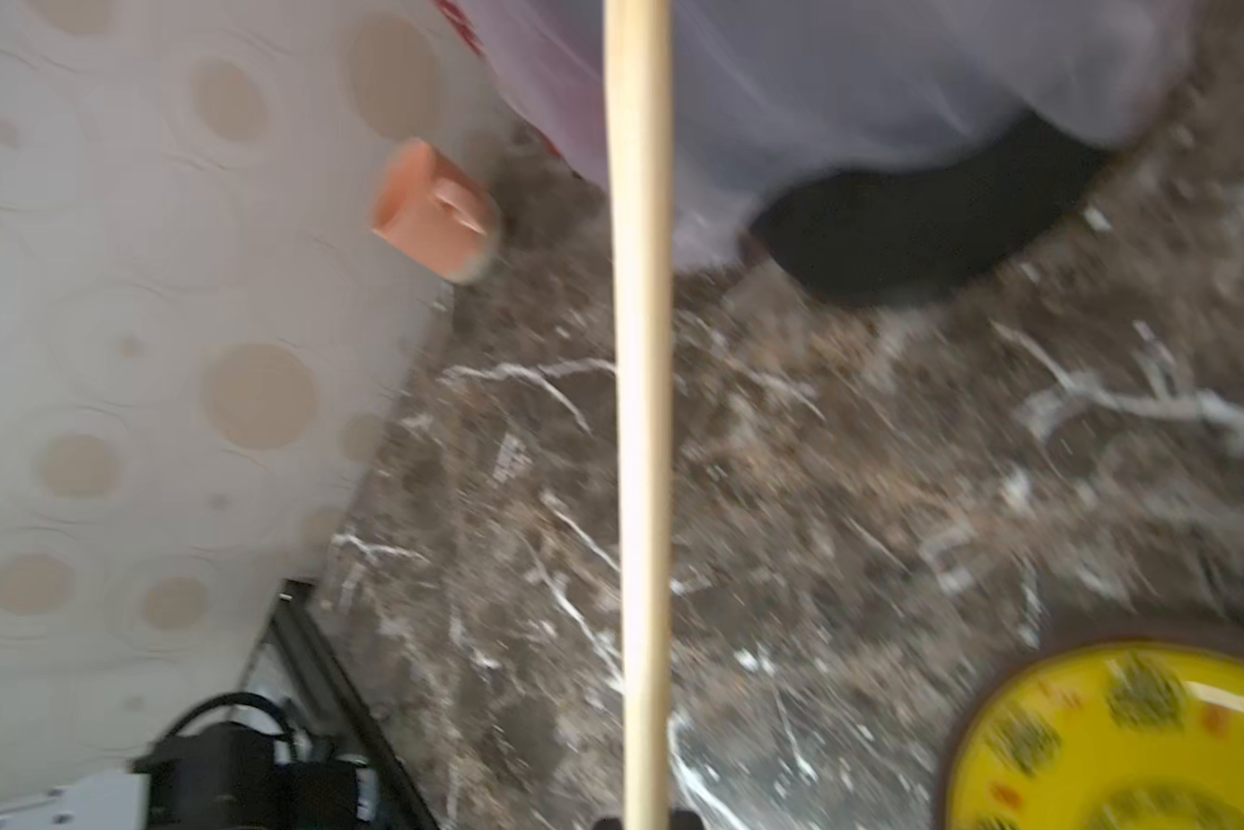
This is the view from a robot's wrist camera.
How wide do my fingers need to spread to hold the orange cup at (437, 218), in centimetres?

About 8.5 centimetres.

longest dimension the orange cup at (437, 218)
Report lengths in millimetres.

Maybe 123 millimetres.

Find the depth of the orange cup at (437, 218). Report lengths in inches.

I'd estimate 21.0 inches.

